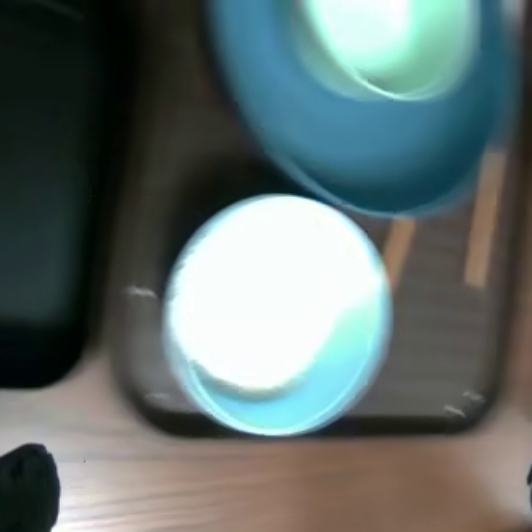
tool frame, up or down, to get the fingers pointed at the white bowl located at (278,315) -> Down
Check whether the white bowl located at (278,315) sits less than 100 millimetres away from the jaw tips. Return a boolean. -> False
